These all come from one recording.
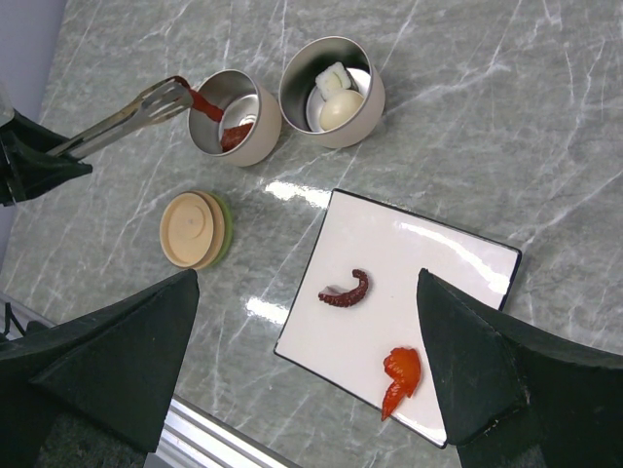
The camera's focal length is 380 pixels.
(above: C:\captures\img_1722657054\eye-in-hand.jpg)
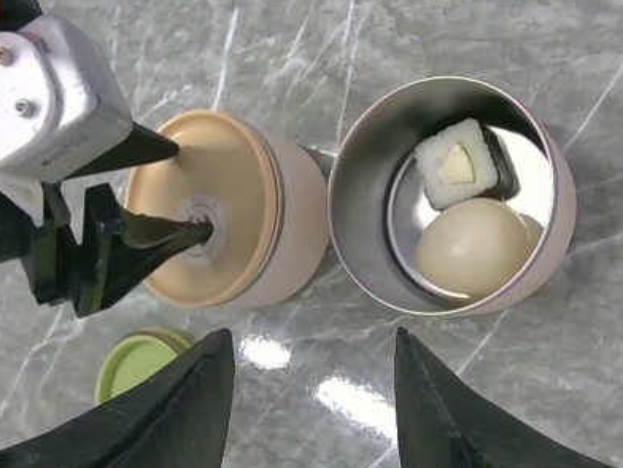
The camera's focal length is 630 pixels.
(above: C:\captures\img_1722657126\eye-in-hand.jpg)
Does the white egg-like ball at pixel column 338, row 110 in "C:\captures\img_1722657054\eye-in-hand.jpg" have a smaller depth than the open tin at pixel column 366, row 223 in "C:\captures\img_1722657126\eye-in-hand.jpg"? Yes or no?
no
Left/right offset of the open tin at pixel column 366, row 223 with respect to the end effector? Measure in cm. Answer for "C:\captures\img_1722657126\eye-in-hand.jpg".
2 right
